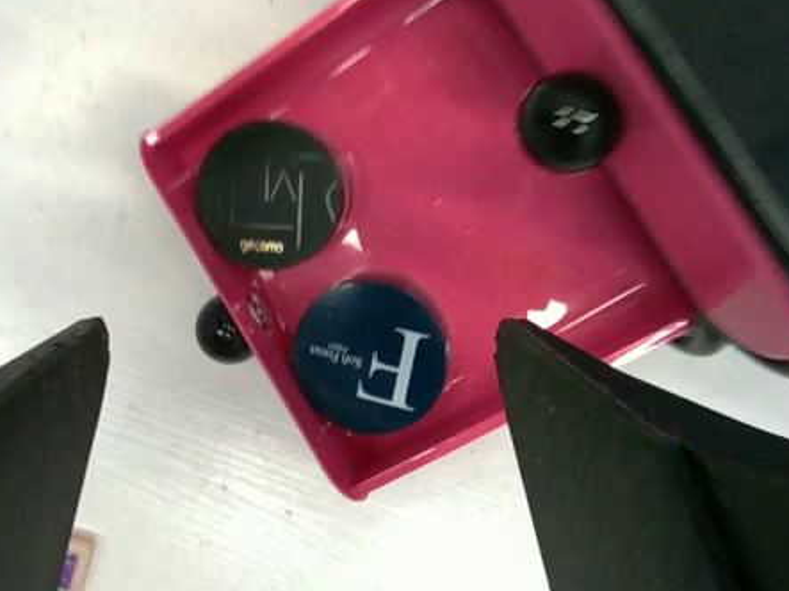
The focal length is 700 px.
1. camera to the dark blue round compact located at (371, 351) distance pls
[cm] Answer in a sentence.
From where the picture was taken, the dark blue round compact located at (371, 351) is about 28.0 cm away.
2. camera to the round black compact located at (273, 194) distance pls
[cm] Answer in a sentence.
From where the picture was taken, the round black compact located at (273, 194) is about 28.3 cm away.
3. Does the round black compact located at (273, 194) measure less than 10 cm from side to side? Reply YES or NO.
YES
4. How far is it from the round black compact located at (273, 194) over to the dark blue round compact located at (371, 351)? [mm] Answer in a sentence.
Measured in 3D, the distance from the round black compact located at (273, 194) to the dark blue round compact located at (371, 351) is 74 mm.
